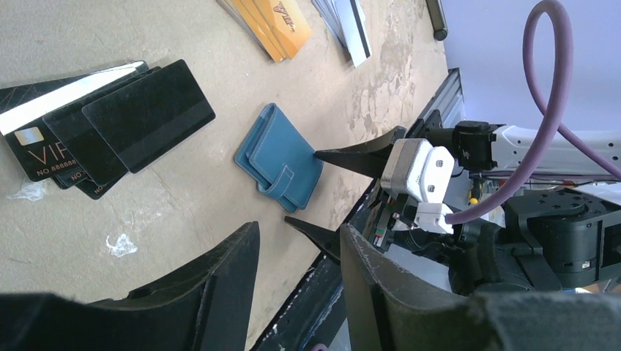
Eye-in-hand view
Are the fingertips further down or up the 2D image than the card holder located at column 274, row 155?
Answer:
down
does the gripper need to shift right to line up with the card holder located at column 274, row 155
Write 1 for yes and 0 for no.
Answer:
0
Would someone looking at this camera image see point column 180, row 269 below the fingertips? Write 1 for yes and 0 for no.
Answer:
1
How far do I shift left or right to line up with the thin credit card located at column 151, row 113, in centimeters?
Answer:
11cm left
